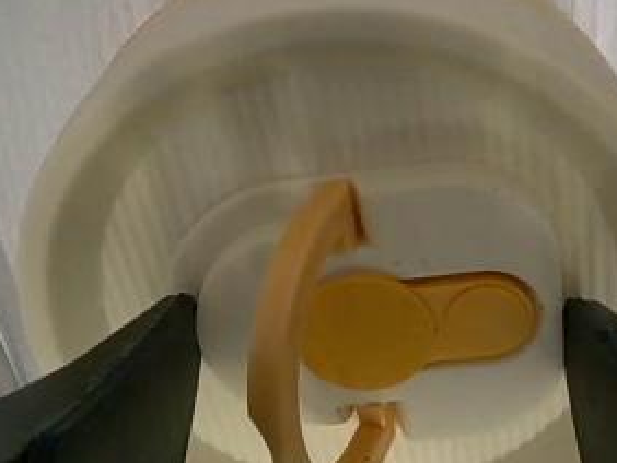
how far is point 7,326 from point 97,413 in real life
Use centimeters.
Around 14.5 centimeters
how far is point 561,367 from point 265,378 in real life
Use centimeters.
Around 5.4 centimeters
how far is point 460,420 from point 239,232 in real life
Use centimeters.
Around 5.2 centimeters
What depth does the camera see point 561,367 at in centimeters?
Around 14.8 centimeters
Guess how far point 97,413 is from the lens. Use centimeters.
Around 10.1 centimeters
